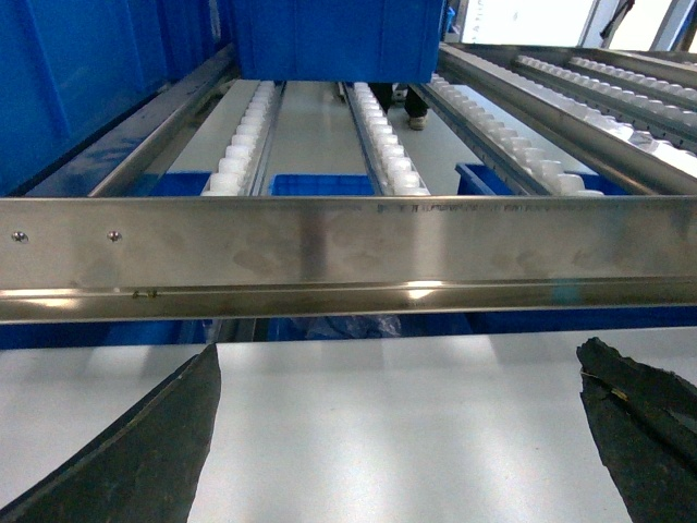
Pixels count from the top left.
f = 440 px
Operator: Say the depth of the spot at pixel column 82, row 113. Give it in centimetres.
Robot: 39.6 cm
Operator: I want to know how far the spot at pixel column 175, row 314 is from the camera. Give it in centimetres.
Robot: 30.3 cm
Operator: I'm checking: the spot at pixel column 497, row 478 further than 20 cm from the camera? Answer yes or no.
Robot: yes
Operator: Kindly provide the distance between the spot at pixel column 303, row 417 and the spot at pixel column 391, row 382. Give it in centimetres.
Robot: 8.2 cm
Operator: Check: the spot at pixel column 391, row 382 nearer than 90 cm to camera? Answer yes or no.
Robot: yes
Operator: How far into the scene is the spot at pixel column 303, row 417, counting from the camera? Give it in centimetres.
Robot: 35.0 cm
